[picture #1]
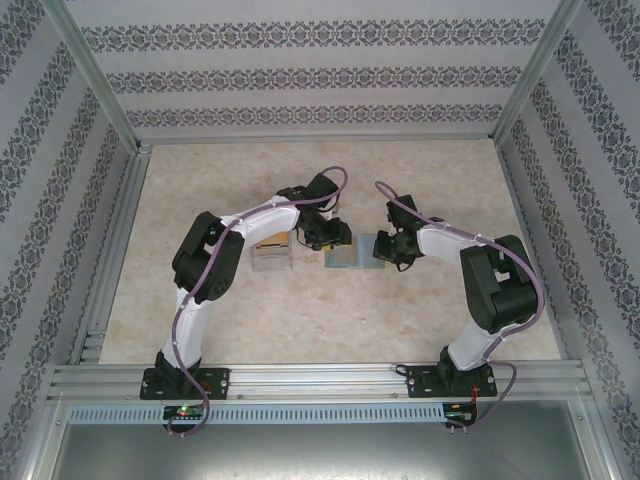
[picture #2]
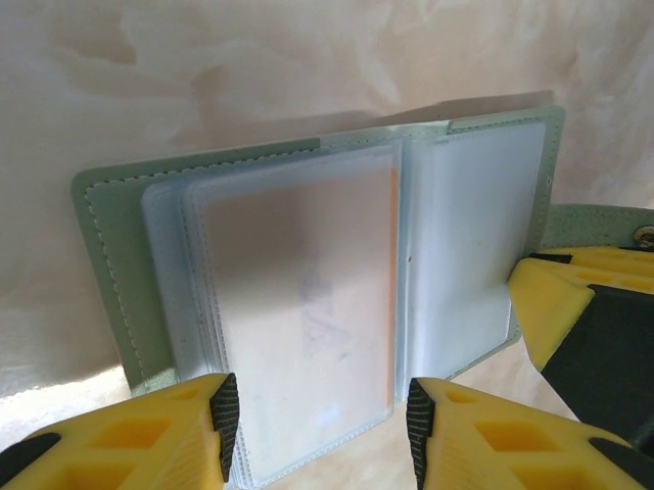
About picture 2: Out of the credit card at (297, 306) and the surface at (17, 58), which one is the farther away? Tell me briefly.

It would be the credit card at (297, 306).

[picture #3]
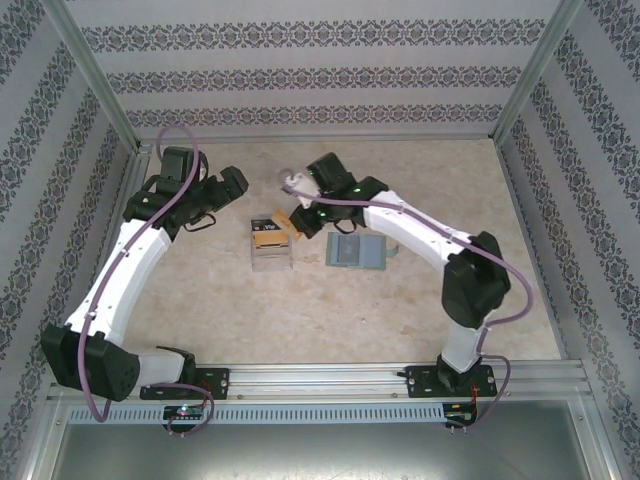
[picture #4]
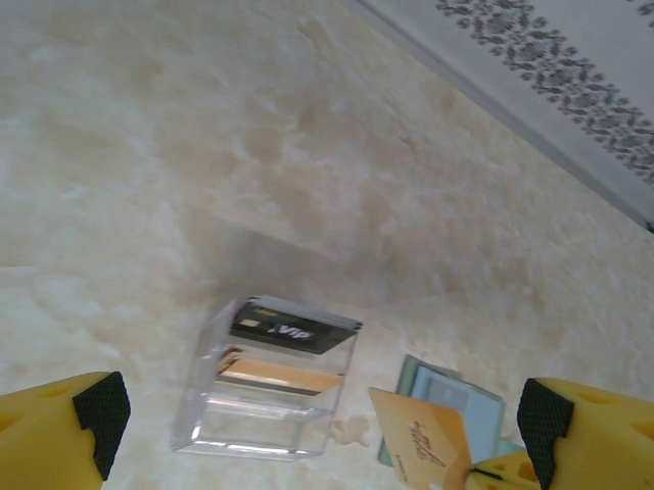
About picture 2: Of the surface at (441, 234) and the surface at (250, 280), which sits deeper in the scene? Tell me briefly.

It would be the surface at (441, 234).

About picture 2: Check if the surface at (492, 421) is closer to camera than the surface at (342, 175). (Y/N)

Y.

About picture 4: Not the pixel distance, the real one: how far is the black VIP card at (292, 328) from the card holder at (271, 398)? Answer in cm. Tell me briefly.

8 centimeters

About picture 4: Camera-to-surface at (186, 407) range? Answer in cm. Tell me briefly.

Roughly 31 centimeters.

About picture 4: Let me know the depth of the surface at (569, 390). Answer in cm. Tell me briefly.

8 centimeters or so.

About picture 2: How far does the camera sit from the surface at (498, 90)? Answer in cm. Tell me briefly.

The surface at (498, 90) sits about 13 centimeters away.

